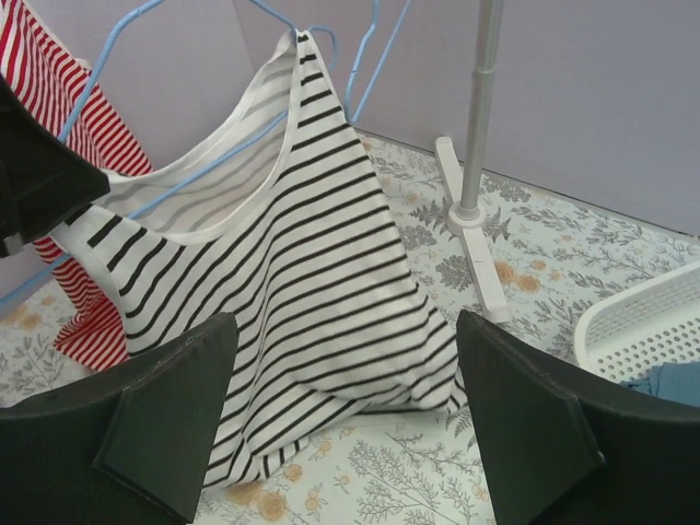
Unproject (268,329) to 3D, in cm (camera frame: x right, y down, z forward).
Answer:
(-8.4, 6.4, 44.0)

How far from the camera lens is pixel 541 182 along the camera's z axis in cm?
71.5

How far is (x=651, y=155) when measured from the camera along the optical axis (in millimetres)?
591

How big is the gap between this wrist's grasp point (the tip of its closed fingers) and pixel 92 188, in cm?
19.6

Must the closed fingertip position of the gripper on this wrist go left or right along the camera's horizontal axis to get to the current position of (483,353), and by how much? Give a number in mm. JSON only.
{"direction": "right", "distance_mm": 39}

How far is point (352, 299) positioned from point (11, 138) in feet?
0.94

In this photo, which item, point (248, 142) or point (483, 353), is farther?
point (248, 142)

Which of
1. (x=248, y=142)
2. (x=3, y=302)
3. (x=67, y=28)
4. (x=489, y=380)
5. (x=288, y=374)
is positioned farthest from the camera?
(x=3, y=302)

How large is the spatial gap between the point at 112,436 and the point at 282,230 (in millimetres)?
331

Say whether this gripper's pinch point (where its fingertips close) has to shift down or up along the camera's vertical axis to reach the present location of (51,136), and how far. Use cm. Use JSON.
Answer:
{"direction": "up", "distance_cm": 8.6}

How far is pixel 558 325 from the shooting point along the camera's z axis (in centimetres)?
55.4

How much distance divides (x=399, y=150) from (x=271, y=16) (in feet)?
1.12

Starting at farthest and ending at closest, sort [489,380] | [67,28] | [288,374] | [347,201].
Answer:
[67,28], [288,374], [347,201], [489,380]

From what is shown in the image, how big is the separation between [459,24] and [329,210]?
40.8 centimetres

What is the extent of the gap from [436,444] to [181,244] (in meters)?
0.35

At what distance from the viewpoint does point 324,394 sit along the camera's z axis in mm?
480

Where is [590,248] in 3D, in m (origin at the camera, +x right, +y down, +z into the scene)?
(0.349, -0.027, 0.621)

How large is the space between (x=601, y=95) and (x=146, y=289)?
606 millimetres

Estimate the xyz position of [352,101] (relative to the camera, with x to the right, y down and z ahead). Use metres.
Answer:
(0.004, -0.318, 0.820)

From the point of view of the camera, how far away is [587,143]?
628mm

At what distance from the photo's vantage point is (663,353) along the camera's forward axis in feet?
1.69

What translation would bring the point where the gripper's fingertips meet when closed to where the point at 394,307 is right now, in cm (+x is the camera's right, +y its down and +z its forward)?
(4.4, 2.1, 27.2)

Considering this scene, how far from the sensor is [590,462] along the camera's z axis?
0.07 metres

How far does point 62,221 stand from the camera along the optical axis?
0.806 ft

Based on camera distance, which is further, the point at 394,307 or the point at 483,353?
the point at 394,307

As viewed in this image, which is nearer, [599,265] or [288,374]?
[288,374]

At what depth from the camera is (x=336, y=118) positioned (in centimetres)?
37.6
